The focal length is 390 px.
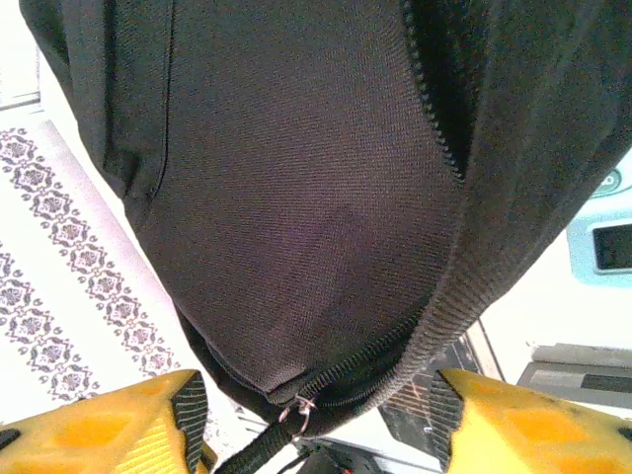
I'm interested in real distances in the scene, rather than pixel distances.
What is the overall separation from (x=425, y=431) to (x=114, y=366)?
600 millimetres

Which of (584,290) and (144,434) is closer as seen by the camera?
(144,434)

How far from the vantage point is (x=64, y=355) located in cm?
68.1

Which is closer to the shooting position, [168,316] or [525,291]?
[525,291]

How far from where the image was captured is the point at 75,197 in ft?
2.465

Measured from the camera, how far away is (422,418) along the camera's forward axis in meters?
0.355

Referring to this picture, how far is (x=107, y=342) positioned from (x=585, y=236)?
0.776m

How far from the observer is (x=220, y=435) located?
31.25 inches

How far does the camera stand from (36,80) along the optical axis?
684mm

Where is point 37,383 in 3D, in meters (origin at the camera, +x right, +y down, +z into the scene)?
(-0.472, 0.241, 0.650)

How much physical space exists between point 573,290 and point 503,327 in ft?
0.186

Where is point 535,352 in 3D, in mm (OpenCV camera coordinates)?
(146, 74, 256)

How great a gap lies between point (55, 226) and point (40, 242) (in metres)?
0.038

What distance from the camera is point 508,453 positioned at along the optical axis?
61 millimetres

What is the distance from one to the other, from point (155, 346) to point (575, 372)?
0.727 m

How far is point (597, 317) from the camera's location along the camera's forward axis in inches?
8.61

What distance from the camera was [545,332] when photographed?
24.5 cm

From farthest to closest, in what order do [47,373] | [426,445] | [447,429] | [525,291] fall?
[47,373] > [426,445] > [525,291] > [447,429]

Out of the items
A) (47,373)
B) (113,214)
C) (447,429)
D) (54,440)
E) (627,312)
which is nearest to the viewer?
(54,440)

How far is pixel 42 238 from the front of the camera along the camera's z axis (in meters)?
0.706

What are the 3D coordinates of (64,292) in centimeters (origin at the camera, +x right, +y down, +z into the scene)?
(-46.1, 9.4, 70.5)

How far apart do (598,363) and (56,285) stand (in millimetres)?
796

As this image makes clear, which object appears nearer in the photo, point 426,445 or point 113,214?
point 426,445
